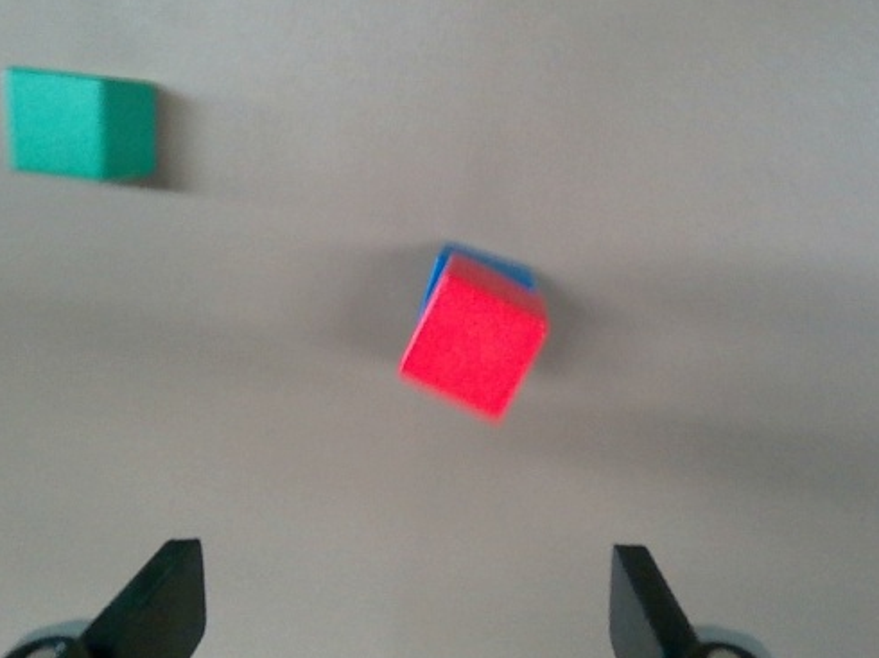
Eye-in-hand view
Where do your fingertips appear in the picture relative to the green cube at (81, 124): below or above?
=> below
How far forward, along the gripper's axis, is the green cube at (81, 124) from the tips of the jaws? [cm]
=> 17.4
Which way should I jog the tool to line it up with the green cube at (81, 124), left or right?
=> left
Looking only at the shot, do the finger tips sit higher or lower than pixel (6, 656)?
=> higher
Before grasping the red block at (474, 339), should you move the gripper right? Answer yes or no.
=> yes
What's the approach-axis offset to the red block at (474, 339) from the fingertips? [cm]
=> 14.2
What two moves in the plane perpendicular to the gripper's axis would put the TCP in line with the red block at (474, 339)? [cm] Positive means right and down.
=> 1.8, -3.0
